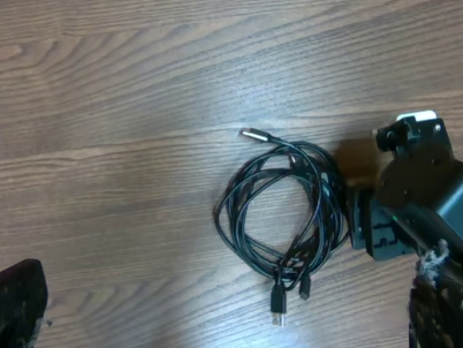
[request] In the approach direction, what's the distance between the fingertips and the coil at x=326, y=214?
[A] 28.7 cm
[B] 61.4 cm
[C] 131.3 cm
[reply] [A] 28.7 cm
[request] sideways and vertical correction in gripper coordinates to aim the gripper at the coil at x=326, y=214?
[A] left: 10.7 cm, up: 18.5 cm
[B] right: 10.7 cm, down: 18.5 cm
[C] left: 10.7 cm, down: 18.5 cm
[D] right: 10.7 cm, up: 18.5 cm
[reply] [B] right: 10.7 cm, down: 18.5 cm
